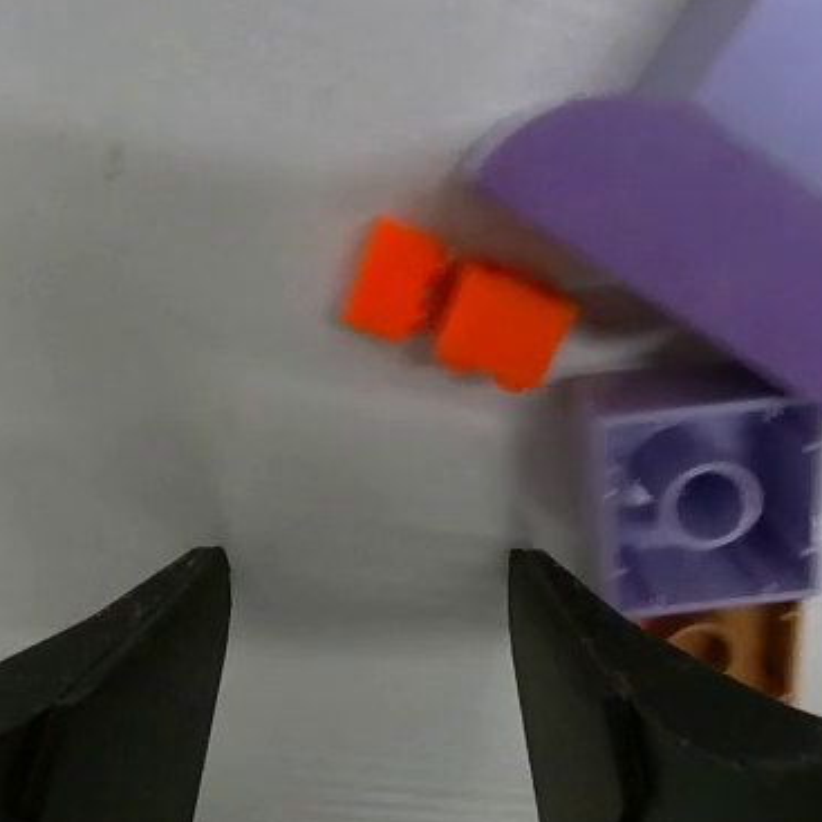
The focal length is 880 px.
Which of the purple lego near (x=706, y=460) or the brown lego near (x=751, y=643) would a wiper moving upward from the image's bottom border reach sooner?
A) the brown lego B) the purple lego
A

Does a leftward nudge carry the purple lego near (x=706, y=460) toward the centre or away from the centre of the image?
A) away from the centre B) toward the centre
B

